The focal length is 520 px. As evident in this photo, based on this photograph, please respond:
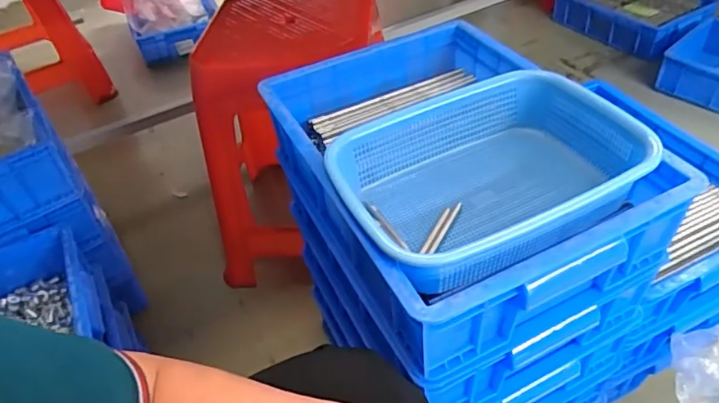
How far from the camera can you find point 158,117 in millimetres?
1252

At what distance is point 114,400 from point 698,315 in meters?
0.756

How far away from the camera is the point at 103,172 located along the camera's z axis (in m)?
1.489

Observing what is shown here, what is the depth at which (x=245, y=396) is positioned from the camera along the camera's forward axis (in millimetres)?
348

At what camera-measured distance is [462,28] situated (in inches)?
28.24

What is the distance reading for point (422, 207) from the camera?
538mm

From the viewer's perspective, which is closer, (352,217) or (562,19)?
(352,217)

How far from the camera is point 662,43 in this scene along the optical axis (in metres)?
1.542

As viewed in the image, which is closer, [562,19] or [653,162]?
[653,162]

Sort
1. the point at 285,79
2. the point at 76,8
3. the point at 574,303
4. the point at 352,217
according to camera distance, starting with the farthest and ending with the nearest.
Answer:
the point at 76,8 → the point at 285,79 → the point at 574,303 → the point at 352,217

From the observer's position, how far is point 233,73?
779 millimetres

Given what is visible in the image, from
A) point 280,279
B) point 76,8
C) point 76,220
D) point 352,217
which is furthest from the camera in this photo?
point 76,8

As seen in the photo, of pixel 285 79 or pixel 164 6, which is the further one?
pixel 164 6

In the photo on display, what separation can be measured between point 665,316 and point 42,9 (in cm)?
150.4

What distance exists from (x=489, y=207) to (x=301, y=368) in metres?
0.245

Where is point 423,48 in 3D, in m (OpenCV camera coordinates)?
(0.086, -0.207, 0.703)

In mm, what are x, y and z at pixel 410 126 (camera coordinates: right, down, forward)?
(56, -82, 569)

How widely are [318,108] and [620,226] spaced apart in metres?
0.404

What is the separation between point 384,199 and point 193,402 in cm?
28.4

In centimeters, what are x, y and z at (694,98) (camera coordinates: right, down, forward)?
(88.9, -27.4, 136.8)

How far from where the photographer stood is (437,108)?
570mm

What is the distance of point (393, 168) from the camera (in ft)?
1.896

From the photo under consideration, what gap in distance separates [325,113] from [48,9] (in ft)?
3.442
